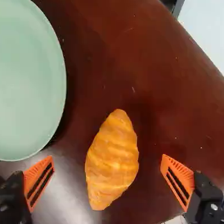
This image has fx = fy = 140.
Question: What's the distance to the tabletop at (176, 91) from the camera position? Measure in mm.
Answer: 163 millimeters

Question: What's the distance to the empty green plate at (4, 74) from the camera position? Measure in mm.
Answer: 214 millimeters

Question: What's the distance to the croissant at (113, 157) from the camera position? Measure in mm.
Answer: 154 millimeters

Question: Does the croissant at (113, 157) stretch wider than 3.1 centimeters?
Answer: Yes

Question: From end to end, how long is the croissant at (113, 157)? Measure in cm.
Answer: 11.8 centimeters

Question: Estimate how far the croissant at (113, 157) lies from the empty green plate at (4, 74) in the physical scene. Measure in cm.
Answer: 21.7 centimeters

